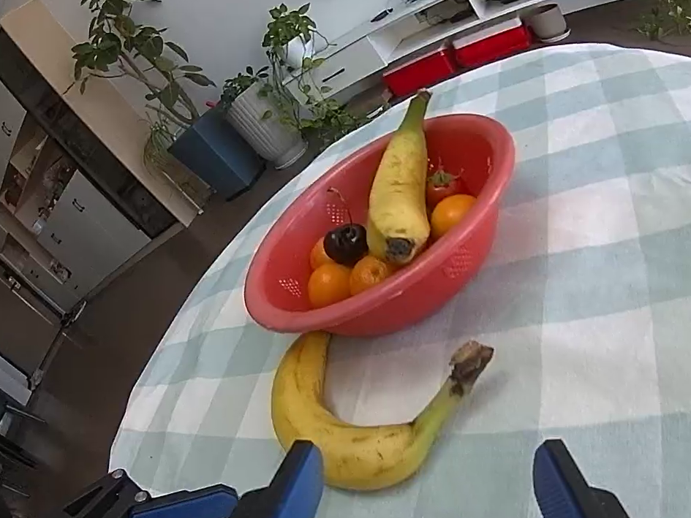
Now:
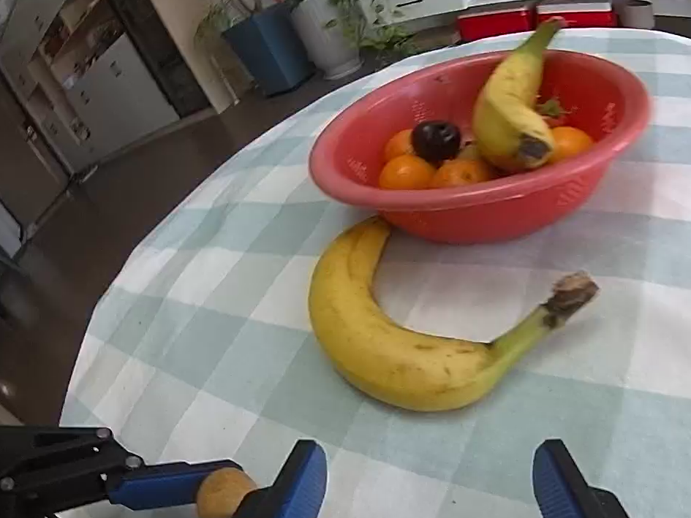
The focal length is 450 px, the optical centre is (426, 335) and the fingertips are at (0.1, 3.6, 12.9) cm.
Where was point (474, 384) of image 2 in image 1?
[404, 460]
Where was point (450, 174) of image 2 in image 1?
[361, 273]
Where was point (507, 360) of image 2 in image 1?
[429, 433]
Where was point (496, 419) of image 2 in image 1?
[434, 483]
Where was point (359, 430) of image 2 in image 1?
[333, 514]
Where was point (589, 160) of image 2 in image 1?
[466, 227]
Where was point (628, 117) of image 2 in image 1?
[494, 172]
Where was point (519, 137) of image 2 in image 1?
[386, 241]
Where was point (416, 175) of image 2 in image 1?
[335, 281]
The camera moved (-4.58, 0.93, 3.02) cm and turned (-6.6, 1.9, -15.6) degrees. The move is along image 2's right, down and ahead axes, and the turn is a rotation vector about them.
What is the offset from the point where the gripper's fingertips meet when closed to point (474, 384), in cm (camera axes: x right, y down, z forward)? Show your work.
Match in image 1: (404, 460)
Lens distortion: small
Corrected for the turn = (404, 460) rotated by (6.6, -1.9, 15.6) degrees = (365, 394)
Shift in x = 365 − 474 = -109 px
Pixels from centre = 365 − 426 = -61 px
Depth = (focal length × move right − pixels from centre × move ahead) / shift = (450 × (-4.58) − (-61) × 3.02) / (-109) = (-2061 − (-184.22)) / (-109) = -1876.78 / (-109) = 17.2 cm
Right of the camera = (x − centre x) × depth / focal length = (474 − 426) × 17.2 / 450 = 1.8 cm
Down from the camera = (y − centre y) × depth / focal length = (384 − 335) × 17.2 / 450 = 1.9 cm
Offset = (right, down, depth) − fingertips = (1.8, 1.9, 17.2) − (0.1, 3.6, 12.9) = (1.7, -1.7, 4.3) cm
Between the fingers? no
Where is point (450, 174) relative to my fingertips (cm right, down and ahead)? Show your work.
Match in image 1: (361, 273)
Lens distortion: small
Corrected for the turn = (361, 273) rotated by (6.6, -1.9, 15.6) degrees = (371, 201)
Shift in x = 371 − 450 = -79 px
Pixels from centre = 371 − 426 = -55 px
Depth = (focal length × move right − pixels from centre × move ahead) / shift = (450 × (-4.58) − (-55) × 3.02) / (-79) = (-2061 − (-166.1)) / (-79) = -1894.9 / (-79) = 24.0 cm
Right of the camera ≈ 1.4 cm
Down from the camera ≈ -9.0 cm
Offset = (right, down, depth) − fingertips = (1.4, -9.0, 24.0) − (0.1, 3.6, 12.9) = (1.3, -12.6, 11.1) cm
Between the fingers? no
